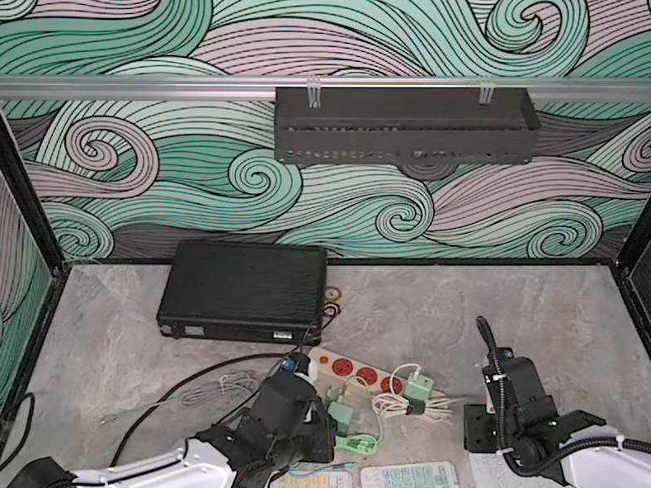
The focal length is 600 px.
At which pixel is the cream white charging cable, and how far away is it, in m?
(450, 383), 1.043 m
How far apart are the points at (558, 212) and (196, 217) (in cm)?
72.5
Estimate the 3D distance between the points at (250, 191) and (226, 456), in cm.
65.2
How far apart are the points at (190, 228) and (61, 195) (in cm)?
25.2
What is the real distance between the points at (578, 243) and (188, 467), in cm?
99.3
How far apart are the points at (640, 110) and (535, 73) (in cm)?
20.6
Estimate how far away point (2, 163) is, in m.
1.062
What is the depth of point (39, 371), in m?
1.070
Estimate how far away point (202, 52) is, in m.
0.947
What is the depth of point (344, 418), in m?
0.974
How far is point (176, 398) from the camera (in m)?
1.024
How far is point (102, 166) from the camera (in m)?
1.109
